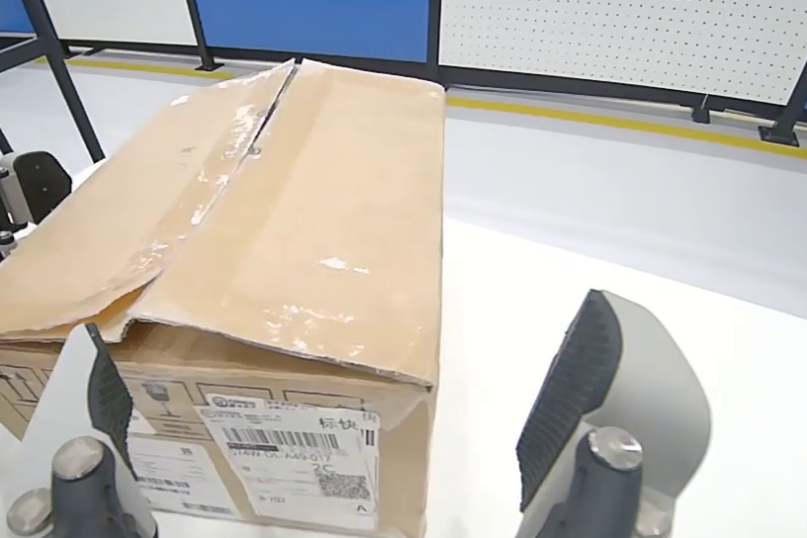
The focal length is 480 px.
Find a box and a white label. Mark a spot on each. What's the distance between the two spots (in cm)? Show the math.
Box: at (253, 255), depth ~ 23.0 cm
White label: at (306, 462), depth ~ 24.3 cm
Difference in the image plane ~ 10.5 cm
Depth difference = 24.3 - 23.0 = 1.3 cm
Straight-line distance = sqrt(difference in the image plane**2 + depth difference**2) = sqrt(10.5**2 + 1.3**2) = 10.6 cm
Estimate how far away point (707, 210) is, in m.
1.494
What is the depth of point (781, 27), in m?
1.633
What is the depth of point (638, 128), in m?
1.933
